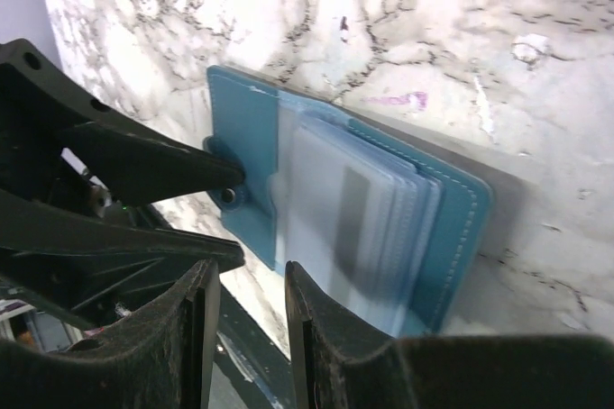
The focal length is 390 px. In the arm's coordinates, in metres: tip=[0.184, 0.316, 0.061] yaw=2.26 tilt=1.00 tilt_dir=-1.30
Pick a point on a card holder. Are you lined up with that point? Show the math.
Card holder: pixel (348, 204)
Going straight down, the gripper lands at: (322, 237)
Error right in the picture ≈ 0.015 m
Error up in the picture ≈ 0.023 m
Picture right, in the arm's axes = (cos(yaw), sin(yaw)) = (cos(2.26), sin(2.26)) = (-0.636, 0.772)
Picture up, in the arm's axes = (-sin(yaw), cos(yaw)) = (-0.772, -0.636)
Move = error right × picture right + error up × picture up = 0.015 × (-0.636, 0.772) + 0.023 × (-0.772, -0.636) = (-0.027, -0.003) m
Target = tip + move = (0.184, 0.316) + (-0.027, -0.003) = (0.157, 0.313) m
Distance to move = √((-0.027)² + (-0.003)²) = 0.027 m
Lined up (within 0.02 m)? 0.027 ≥ 0.02, so no
